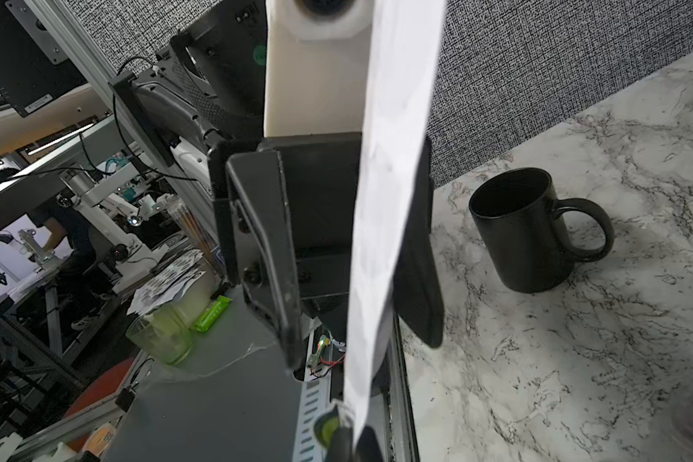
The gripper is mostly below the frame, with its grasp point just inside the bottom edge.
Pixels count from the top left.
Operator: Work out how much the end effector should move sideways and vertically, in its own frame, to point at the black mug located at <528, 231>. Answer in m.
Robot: To center the black mug located at <528, 231> on the tool axis, the gripper moves 0.170 m right and 0.084 m down.
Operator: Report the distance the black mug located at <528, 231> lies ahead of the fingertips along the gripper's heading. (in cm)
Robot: The black mug located at <528, 231> is 28.5 cm ahead.
